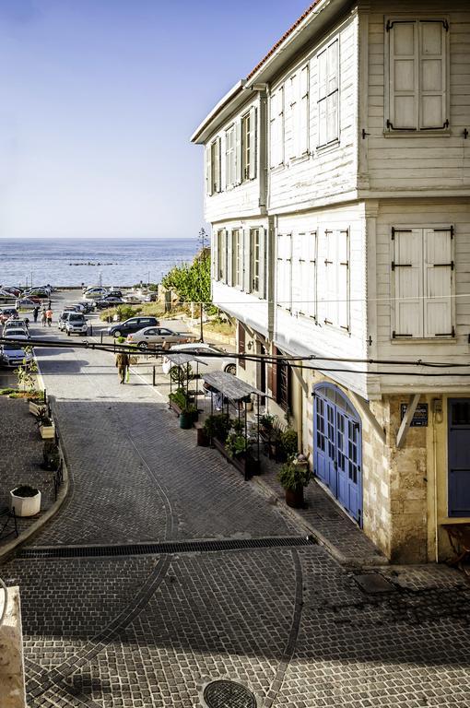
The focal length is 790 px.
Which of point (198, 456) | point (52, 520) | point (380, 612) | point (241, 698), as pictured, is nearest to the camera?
point (241, 698)

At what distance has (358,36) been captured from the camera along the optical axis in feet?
49.5

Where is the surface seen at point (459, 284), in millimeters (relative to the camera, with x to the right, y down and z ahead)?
(4343, -1347, 15242)

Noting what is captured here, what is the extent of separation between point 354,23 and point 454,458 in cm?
900

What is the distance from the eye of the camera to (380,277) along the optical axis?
50.6 feet

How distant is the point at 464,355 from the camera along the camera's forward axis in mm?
15320

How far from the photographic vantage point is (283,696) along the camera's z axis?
476 inches

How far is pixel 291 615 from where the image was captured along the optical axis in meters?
14.6

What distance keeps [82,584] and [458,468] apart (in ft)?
26.7

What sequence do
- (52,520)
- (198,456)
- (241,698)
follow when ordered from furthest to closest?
(198,456), (52,520), (241,698)

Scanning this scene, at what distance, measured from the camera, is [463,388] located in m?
15.4

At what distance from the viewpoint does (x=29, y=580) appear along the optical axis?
16.1 meters

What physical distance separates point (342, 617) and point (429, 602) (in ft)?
5.94

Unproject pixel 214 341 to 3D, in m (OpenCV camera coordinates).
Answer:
(-1.48, -0.89, 56.12)

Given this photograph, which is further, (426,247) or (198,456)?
(198,456)

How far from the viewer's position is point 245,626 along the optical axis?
14211mm

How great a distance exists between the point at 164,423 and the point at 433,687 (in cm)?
1976

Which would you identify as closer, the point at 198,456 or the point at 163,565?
the point at 163,565

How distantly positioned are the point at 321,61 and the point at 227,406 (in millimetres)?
15014

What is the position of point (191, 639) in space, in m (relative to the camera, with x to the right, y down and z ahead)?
(-0.76, 4.97, 13.73)

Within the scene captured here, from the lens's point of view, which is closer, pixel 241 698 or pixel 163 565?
pixel 241 698

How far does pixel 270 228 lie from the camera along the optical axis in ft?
74.6

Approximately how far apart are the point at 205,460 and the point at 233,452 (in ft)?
5.89
